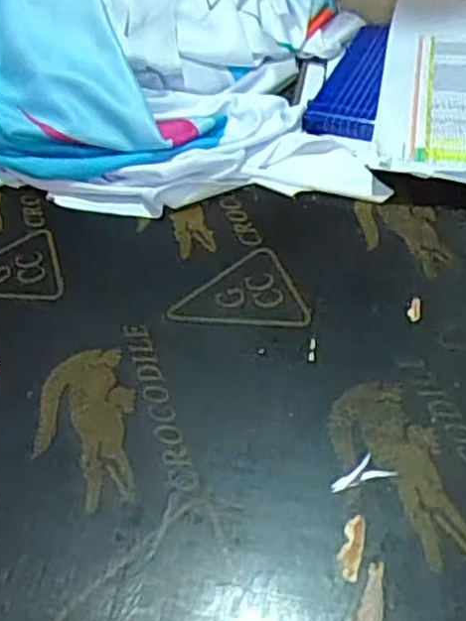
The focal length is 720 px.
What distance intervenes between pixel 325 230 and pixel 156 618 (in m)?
0.29

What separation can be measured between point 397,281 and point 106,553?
25.1 centimetres

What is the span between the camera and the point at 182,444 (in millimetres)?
398

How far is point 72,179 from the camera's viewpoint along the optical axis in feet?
1.80

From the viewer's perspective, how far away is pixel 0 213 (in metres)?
0.55

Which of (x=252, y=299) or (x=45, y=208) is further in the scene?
(x=45, y=208)

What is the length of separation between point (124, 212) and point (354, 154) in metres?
0.18

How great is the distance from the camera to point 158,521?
0.36 metres

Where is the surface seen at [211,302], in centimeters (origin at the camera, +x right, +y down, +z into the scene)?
(-1.4, -0.6, 47.4)

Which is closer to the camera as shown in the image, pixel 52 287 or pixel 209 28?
pixel 52 287

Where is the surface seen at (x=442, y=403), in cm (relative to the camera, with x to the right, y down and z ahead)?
(11.5, 5.1, 40.7)

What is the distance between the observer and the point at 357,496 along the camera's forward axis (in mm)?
372

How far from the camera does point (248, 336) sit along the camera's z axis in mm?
453

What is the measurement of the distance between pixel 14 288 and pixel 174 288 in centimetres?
11.2

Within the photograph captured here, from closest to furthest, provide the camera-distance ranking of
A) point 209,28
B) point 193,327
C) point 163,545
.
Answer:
point 163,545
point 193,327
point 209,28

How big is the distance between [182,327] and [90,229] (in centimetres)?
13.1

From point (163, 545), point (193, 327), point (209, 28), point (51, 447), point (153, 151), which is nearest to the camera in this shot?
point (163, 545)

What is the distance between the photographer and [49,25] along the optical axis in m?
0.56

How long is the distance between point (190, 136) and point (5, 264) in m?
0.17

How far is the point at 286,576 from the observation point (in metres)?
0.34

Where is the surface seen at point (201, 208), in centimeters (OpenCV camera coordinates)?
(-2.4, -7.7, 54.2)

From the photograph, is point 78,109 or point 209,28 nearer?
point 78,109

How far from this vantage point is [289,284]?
0.48m
